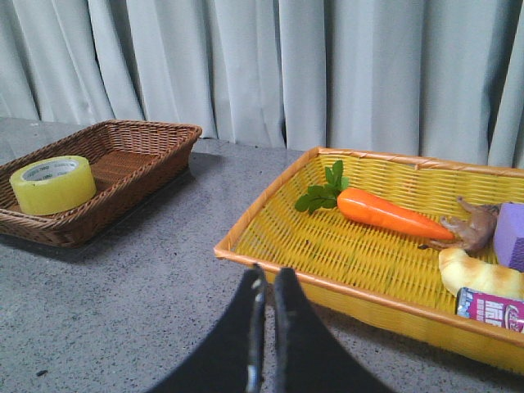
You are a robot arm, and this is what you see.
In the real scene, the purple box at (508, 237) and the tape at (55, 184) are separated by 578 mm, point to point.
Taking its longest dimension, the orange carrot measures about 141 mm.
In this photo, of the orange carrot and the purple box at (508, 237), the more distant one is the orange carrot.
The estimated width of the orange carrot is 30 mm.
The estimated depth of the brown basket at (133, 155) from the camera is 785 mm.
